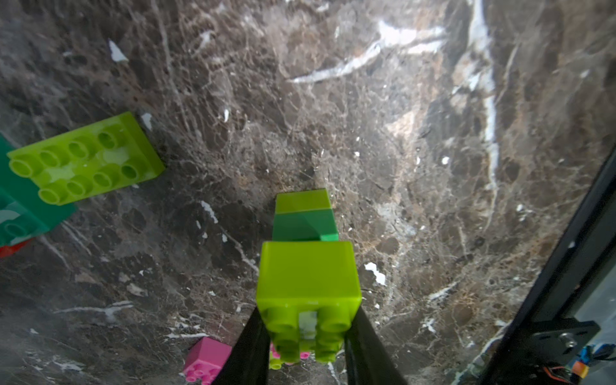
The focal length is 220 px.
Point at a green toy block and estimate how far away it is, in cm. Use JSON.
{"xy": [103, 157], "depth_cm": 10.9}
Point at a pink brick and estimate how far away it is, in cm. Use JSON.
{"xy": [208, 355], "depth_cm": 20.2}
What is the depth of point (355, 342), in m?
0.07
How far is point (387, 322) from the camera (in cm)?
21.1
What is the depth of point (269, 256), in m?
0.07
